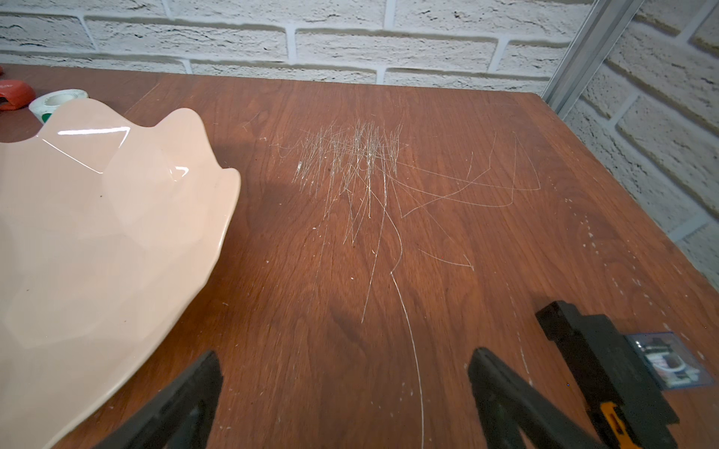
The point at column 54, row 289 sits 17 centimeters from the camera.
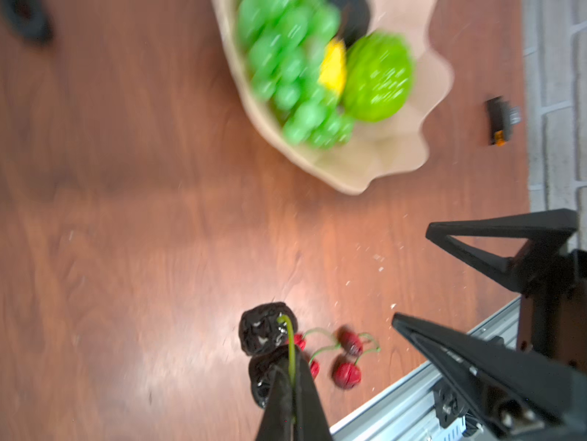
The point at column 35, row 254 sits 18 centimeters from the camera.
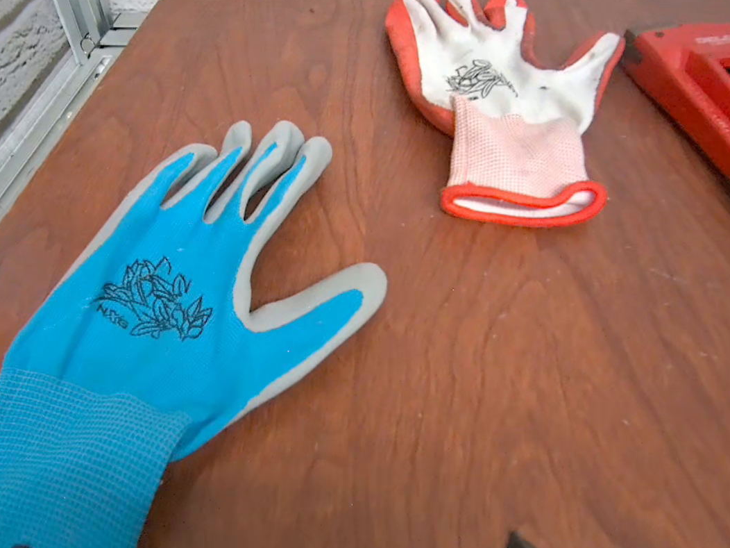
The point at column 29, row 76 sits 32 centimeters from the camera.
